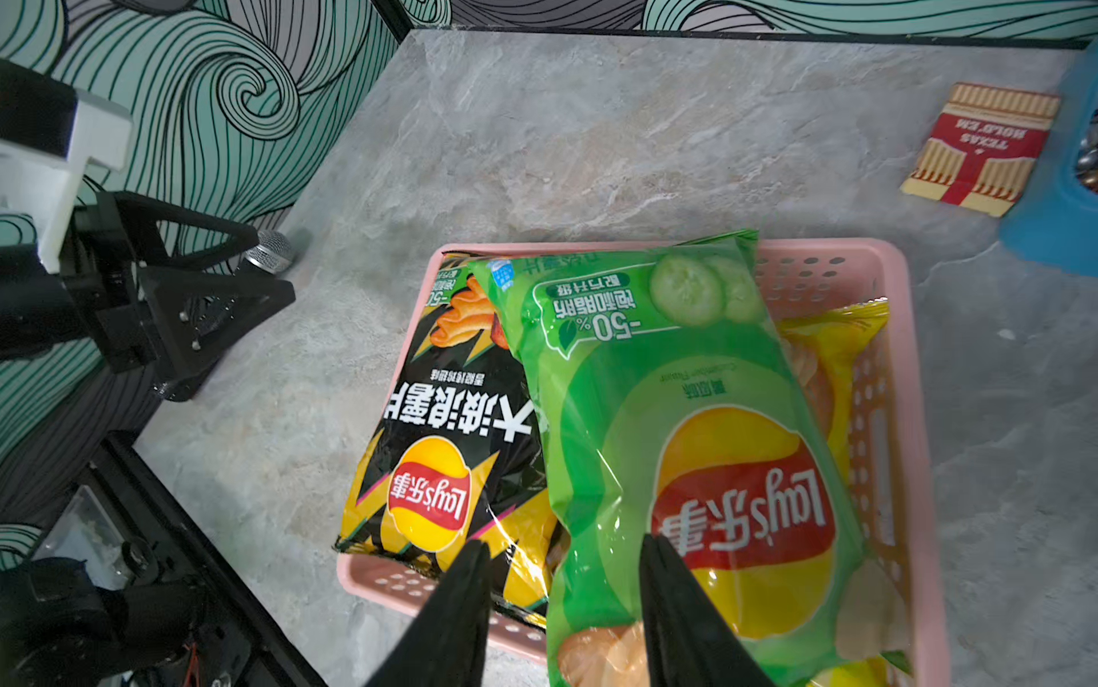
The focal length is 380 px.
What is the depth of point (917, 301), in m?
0.288
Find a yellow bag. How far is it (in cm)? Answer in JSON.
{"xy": [832, 356], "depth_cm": 22.2}
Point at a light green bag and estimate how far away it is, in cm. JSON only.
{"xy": [684, 416], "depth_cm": 14.9}
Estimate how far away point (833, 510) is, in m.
0.148
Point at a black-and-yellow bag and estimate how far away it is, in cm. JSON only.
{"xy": [452, 446], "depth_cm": 21.9}
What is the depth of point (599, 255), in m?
0.188
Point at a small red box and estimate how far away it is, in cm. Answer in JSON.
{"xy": [980, 149], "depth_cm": 29.4}
